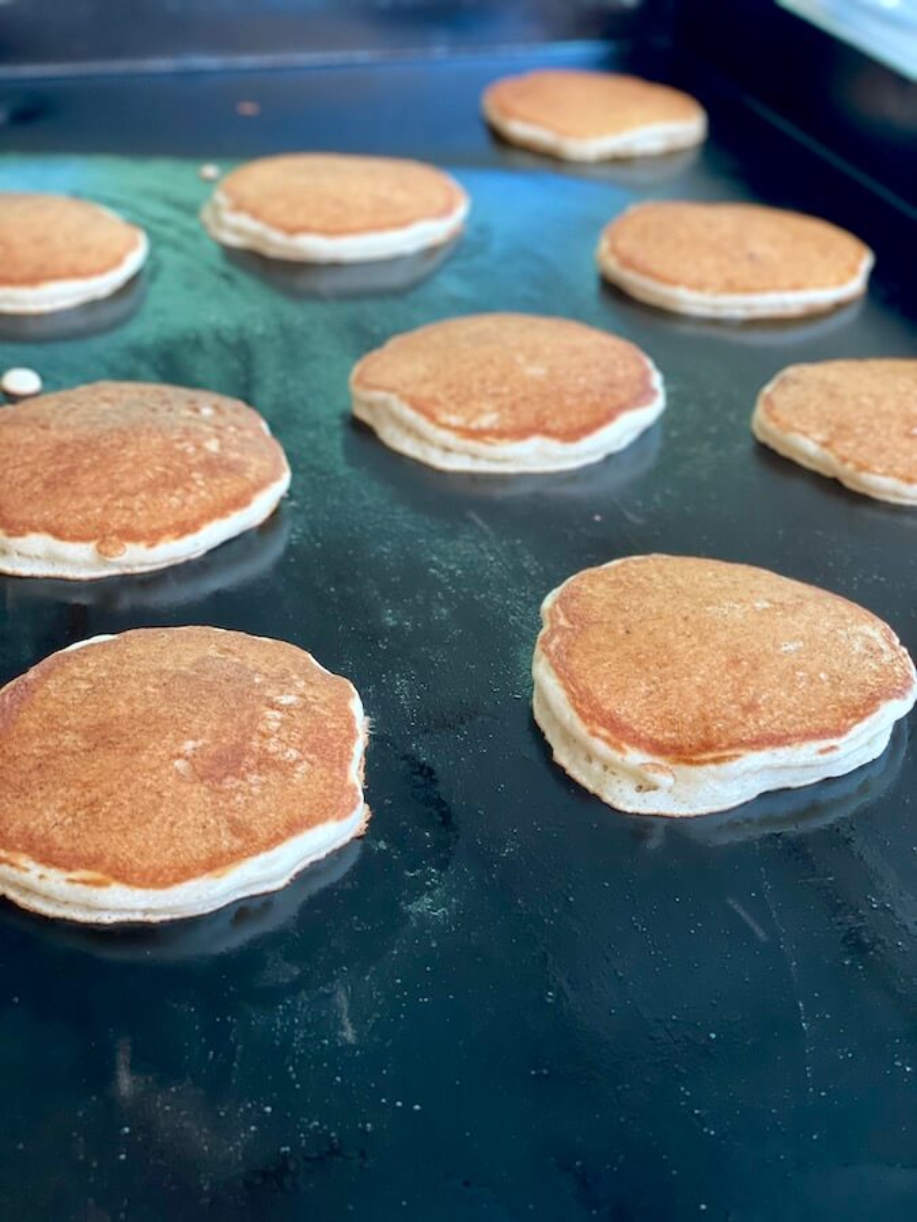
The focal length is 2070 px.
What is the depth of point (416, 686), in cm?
58.5
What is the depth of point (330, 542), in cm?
63.6
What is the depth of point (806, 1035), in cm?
50.4
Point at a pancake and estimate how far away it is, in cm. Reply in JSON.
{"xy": [506, 393], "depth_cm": 67.8}
